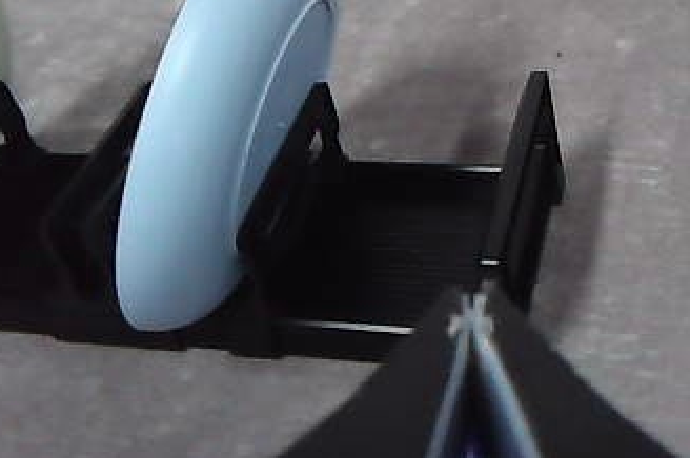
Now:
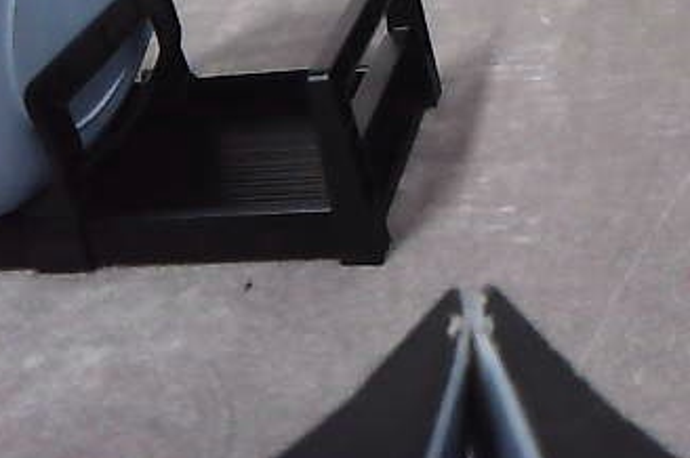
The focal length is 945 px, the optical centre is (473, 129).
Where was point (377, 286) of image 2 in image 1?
hidden
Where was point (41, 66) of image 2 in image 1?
[247, 212]
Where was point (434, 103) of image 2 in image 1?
[558, 202]
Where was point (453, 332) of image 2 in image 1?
on the gripper
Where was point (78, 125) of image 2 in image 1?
[268, 238]
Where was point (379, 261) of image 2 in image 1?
hidden
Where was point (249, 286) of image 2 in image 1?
hidden
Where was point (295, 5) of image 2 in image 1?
[421, 56]
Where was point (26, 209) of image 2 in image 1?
[226, 310]
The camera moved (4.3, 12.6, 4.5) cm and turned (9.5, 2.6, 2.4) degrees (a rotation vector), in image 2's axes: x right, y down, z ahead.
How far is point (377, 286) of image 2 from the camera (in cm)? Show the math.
Match in image 1: hidden, so can't triangulate
Depth by eye ≈ 33.0 cm
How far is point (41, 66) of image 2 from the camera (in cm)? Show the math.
Match in image 1: (247, 212)
Lens distortion: small
Corrected for the turn = (247, 212) rotated by (-9.5, -2.6, -2.4) degrees = (201, 387)
Disparity in y = 387 - 66 = 321 px
Pixels from centre = 387 - 129 = 258 px
Depth = (focal length * move down - pixels from centre * move ahead) / disparity = (945 * 12.6 - 258 * 4.5) / 321 = (11907 - 1161) / 321 = 10746 / 321 = 33.5 cm
